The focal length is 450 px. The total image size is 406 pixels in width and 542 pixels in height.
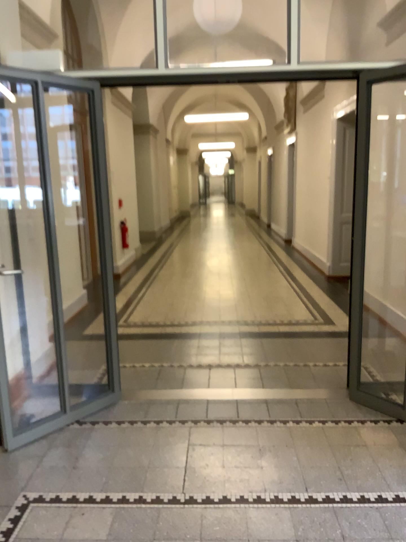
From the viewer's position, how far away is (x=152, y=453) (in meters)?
2.56

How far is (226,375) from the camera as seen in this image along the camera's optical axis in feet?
11.9

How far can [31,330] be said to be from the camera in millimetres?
3467

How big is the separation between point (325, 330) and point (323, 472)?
2.31 m

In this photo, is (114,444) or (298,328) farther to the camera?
(298,328)

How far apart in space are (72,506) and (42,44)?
13.0 feet

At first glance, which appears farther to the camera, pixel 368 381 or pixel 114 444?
pixel 368 381

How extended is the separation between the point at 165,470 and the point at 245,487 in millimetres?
435

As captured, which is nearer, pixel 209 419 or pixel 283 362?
pixel 209 419

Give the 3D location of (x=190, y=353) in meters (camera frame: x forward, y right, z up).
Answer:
(4.09, -0.11, -0.80)

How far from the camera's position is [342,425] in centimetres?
280

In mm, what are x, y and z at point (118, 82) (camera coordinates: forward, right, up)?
(2889, -533, 1160)

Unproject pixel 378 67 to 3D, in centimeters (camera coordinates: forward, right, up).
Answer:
(266, 103, 115)

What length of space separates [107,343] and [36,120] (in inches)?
58.4

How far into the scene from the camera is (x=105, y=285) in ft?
9.88

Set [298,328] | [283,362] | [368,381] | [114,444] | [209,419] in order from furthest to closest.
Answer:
1. [298,328]
2. [283,362]
3. [368,381]
4. [209,419]
5. [114,444]

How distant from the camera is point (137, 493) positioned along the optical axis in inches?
87.8

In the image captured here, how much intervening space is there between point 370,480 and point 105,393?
1.76m

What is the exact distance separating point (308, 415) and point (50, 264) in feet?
6.49

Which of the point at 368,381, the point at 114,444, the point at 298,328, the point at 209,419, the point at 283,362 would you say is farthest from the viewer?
the point at 298,328

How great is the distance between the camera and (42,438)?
2.74m

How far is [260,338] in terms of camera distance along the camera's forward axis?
4410 mm

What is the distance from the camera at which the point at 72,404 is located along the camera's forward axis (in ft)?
9.69
